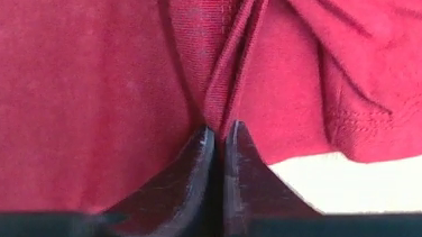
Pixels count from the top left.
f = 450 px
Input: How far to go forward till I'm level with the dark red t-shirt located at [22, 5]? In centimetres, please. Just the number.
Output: 3.1
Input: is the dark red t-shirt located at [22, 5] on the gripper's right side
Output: no
